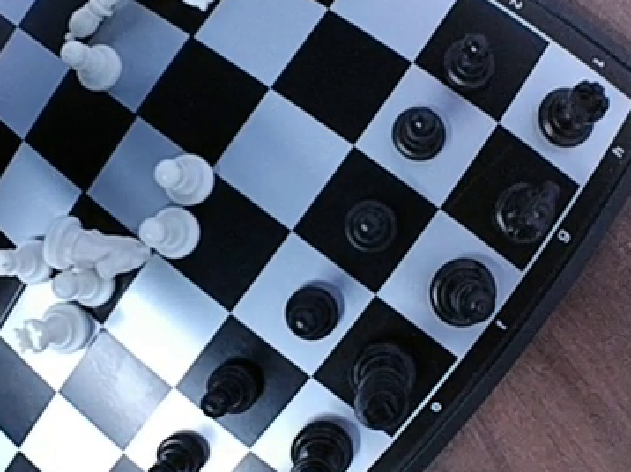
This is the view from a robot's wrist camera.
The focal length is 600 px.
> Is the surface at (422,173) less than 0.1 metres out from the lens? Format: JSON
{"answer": false}
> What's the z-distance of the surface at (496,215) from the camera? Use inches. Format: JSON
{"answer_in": 6.6}
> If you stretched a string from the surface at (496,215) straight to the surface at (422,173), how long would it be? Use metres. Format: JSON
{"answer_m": 0.025}
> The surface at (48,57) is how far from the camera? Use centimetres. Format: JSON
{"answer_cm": 19.1}
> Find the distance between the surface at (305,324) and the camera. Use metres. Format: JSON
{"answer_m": 0.176}
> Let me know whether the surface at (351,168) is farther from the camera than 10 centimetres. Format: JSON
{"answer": true}
